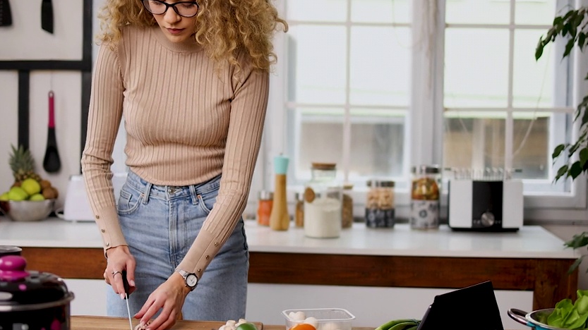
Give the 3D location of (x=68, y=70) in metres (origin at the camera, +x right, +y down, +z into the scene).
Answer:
(-0.99, -0.41, 3.56)

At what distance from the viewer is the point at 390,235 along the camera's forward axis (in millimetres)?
3231

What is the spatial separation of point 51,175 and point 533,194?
6.93 feet

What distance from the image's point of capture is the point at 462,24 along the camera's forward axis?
3.59 metres

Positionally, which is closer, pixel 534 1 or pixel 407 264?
pixel 407 264

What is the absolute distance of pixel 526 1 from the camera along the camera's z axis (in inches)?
141

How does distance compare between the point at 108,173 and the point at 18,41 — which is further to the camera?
the point at 18,41

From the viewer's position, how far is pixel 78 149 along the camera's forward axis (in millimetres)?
3597

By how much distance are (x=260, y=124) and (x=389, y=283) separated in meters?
1.07

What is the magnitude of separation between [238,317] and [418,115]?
5.46 feet

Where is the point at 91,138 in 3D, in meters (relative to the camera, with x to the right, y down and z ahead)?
(-0.53, -0.07, 2.16)

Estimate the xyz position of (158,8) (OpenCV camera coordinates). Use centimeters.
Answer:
(-33, -38, 200)

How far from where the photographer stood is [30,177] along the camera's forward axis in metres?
3.47

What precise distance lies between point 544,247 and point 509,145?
72 cm

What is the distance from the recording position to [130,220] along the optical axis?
2227mm

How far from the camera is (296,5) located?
3612 millimetres

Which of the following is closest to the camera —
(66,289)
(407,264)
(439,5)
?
(66,289)

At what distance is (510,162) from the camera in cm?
363

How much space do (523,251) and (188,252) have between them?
142 cm

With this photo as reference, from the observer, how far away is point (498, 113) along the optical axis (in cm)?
363

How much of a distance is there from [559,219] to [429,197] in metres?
0.62

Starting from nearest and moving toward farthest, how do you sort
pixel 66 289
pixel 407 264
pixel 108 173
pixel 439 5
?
pixel 66 289 < pixel 108 173 < pixel 407 264 < pixel 439 5
